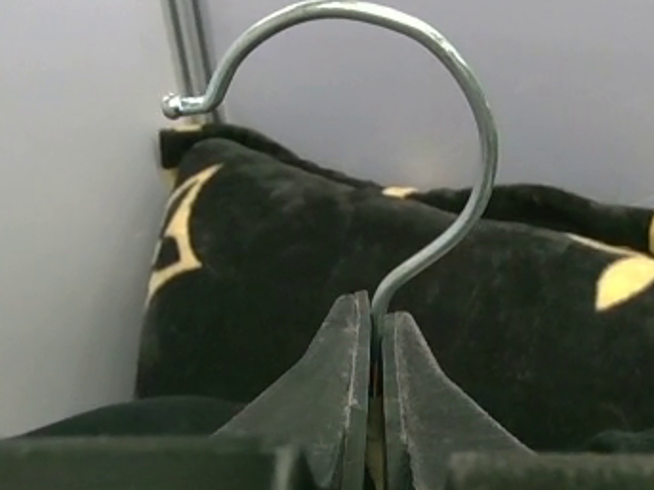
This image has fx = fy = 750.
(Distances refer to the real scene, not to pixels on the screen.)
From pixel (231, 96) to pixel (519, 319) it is 40.7cm.
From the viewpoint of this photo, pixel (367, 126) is 67.9cm away.
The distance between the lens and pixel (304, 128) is 72.0cm.
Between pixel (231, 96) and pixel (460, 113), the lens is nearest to pixel (460, 113).
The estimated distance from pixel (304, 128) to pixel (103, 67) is 18.7cm.
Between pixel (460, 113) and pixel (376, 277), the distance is 18.4cm.
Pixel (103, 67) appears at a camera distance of 66.0cm.
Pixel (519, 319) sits 46.2cm from the camera.
